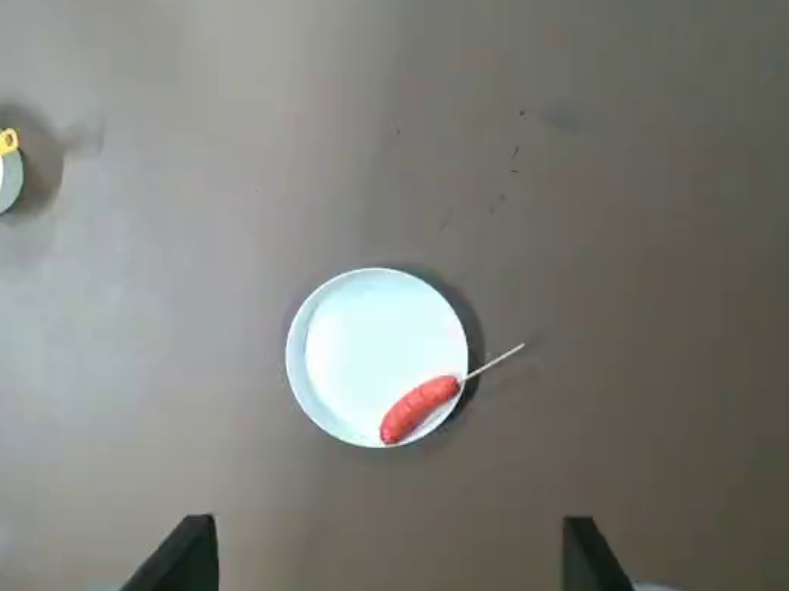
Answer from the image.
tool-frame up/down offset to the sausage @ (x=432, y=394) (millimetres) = 69 down
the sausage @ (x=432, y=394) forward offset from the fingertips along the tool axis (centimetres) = 41.5
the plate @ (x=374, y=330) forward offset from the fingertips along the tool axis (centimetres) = 43.9
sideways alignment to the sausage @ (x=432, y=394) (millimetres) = 13 to the right
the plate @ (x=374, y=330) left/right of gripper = left
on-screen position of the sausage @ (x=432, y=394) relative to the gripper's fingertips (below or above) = above
